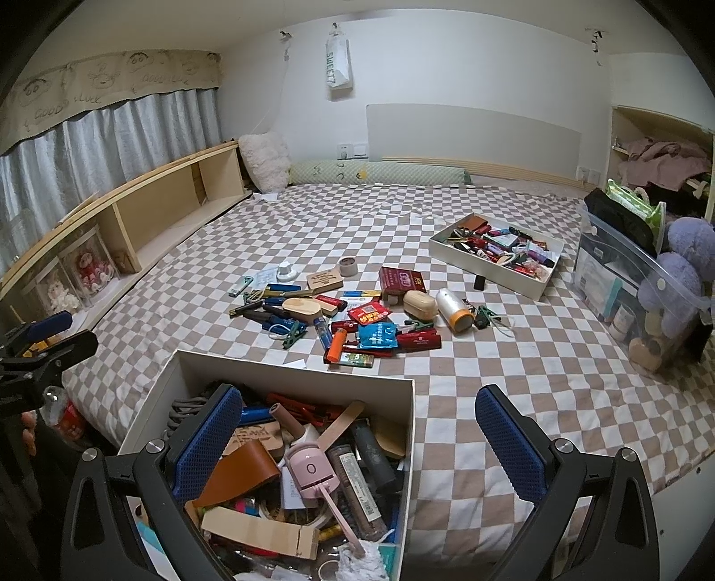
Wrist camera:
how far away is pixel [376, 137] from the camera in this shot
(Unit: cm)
122.3 cm

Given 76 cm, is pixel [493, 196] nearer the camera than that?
no

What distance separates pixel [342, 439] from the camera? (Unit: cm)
27.9 cm

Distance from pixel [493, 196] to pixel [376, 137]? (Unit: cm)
65.6 cm

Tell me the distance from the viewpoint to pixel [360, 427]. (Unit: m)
0.276 m

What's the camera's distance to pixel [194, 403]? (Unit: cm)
29.6 cm

